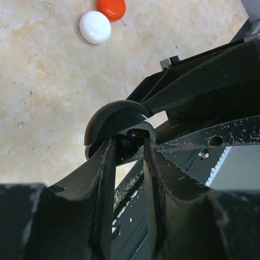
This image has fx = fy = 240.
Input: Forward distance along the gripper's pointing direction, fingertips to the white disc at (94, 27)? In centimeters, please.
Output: 23.9 cm
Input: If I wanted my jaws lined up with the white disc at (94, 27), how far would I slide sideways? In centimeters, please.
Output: left: 5.4 cm
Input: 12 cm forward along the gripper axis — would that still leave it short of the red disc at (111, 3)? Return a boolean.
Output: true
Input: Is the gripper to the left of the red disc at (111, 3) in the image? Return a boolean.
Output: false
